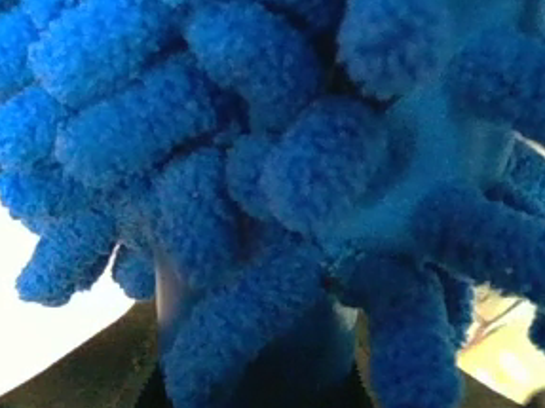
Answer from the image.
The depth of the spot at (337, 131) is 2.4 inches.
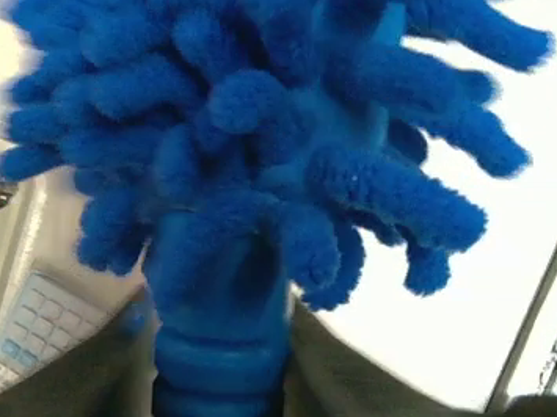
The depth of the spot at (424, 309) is 12.3 inches.
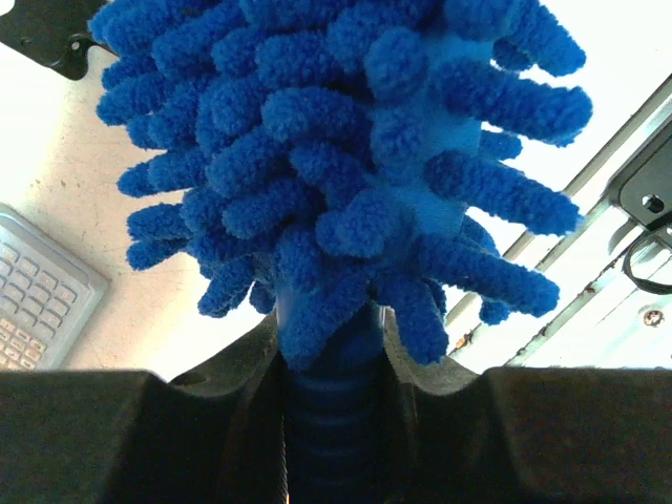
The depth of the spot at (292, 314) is 3.3 inches.
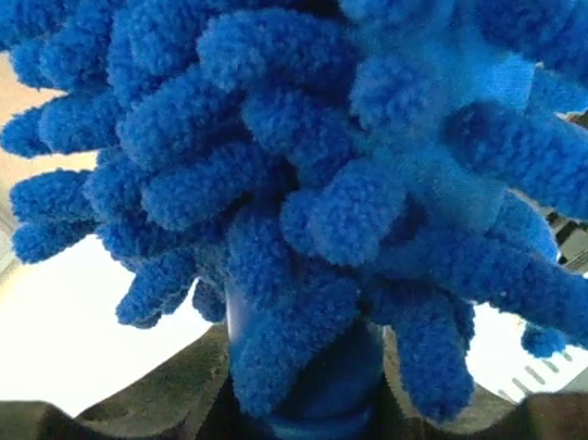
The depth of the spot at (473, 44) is 2.5 inches.
